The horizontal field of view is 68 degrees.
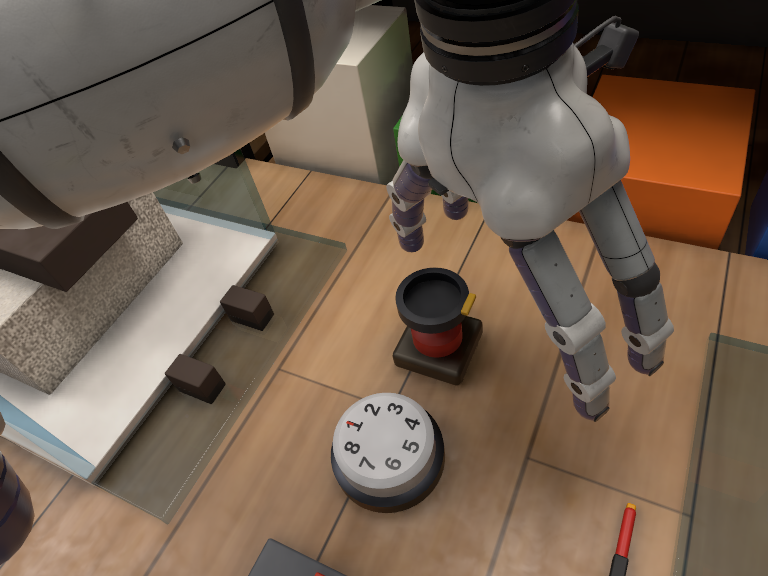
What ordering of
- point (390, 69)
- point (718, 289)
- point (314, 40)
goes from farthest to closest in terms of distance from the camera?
point (390, 69), point (718, 289), point (314, 40)

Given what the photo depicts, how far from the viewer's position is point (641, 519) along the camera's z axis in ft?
1.703

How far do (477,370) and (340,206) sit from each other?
346mm

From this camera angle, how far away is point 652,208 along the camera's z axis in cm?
70.9

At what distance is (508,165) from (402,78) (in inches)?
23.56

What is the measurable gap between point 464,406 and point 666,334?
0.817 ft

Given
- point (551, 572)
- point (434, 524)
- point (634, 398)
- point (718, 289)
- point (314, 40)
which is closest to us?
point (314, 40)

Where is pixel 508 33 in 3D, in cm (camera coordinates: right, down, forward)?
(6.0, -12.2, 27.4)

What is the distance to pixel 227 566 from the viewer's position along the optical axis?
1.793ft

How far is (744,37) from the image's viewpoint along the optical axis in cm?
104.6

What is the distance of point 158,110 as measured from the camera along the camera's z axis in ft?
0.570

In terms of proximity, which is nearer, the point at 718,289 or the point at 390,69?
the point at 718,289

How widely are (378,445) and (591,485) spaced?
0.206 m

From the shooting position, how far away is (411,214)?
0.510m

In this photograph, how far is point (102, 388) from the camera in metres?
0.672

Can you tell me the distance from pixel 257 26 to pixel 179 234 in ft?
2.307

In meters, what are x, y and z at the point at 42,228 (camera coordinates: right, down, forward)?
(-0.366, -0.064, 0.614)

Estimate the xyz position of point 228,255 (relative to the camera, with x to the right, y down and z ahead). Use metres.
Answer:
(-0.213, -0.045, 0.786)

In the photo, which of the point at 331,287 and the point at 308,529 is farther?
the point at 331,287

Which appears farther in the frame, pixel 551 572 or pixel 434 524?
pixel 434 524

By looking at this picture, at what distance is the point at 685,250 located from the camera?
70.7cm

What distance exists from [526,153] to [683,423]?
1.297ft

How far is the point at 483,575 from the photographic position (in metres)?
0.509
